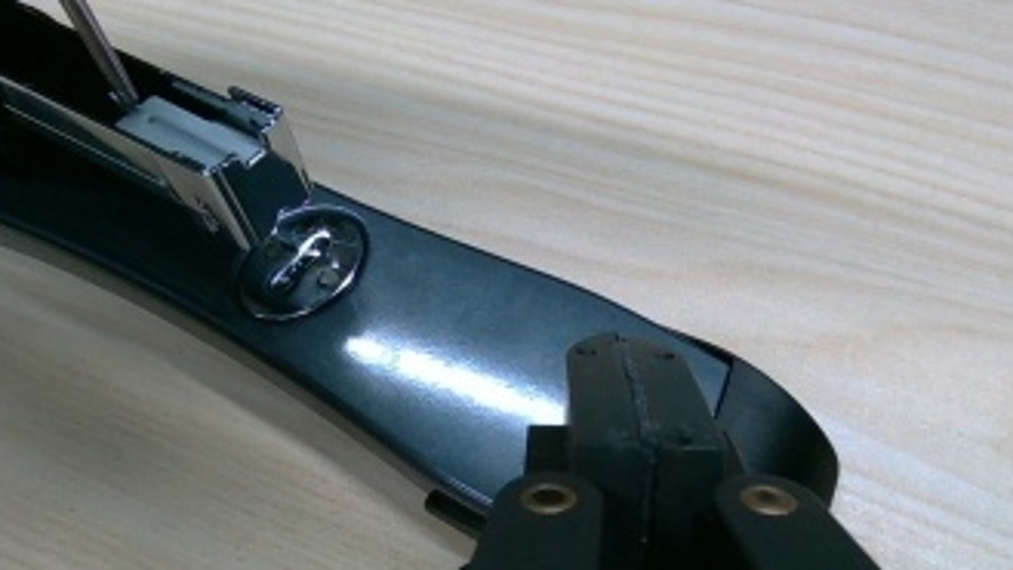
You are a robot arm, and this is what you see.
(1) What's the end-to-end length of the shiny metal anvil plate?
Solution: 2.6 cm.
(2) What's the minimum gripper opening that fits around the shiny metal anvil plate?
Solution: 1.7 cm.
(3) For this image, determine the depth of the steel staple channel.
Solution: 11.3 cm.
